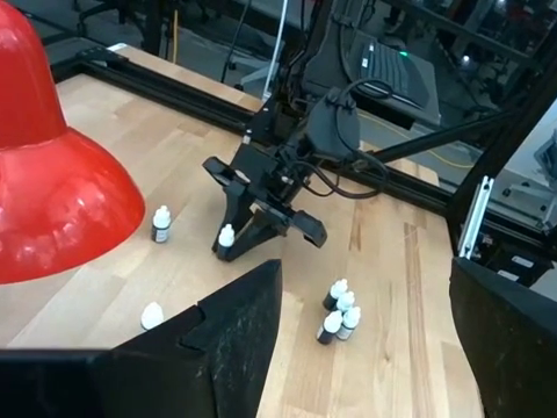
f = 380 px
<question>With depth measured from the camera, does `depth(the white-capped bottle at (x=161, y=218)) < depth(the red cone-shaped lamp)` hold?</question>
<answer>no</answer>
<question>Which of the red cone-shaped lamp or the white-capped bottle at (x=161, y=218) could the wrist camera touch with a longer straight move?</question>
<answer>the white-capped bottle</answer>
